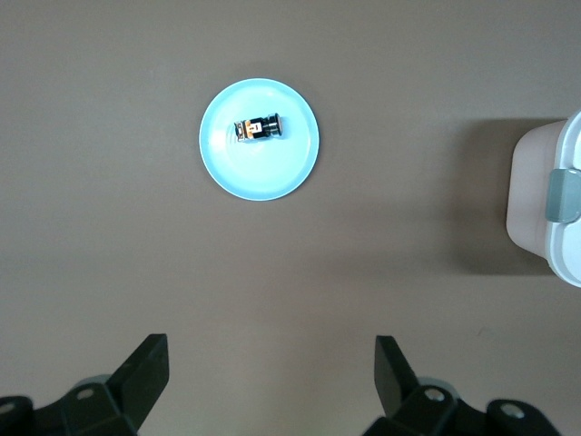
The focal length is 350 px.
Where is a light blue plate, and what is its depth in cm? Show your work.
Position in the image: (290, 173)
Edge pixels: (231, 85), (286, 194)
Size in pixels = √((286 − 231)² + (194 − 85)²) = 122 px
Physical size ≈ 18.8 cm
Depth = focal length × physical size ÷ size in pixels = 350 × 18.8 ÷ 122 = 53.9 cm
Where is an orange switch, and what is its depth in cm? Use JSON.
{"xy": [259, 128], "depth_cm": 52.1}
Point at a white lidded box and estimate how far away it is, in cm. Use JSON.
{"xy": [545, 201], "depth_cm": 46.1}
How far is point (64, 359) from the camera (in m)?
0.618
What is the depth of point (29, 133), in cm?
56.0
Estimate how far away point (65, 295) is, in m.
0.601
